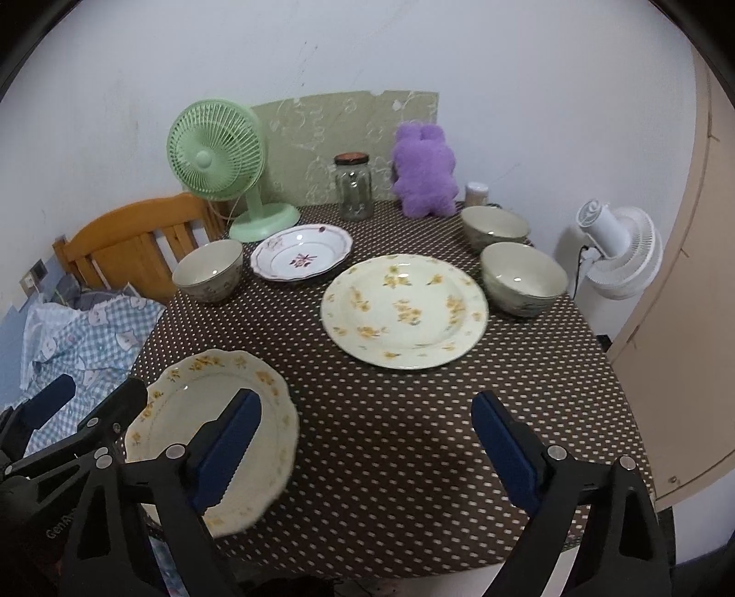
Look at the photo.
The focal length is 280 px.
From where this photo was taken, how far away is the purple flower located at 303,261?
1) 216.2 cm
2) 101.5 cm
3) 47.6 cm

3

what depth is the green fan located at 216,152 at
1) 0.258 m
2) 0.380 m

2

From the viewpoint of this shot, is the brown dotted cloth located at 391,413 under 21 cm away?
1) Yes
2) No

2

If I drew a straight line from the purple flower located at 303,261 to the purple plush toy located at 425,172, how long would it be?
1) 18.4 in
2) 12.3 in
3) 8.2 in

2

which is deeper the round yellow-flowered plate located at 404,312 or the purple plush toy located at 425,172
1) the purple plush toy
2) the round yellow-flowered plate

1

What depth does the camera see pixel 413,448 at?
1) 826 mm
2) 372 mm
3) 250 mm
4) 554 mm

3

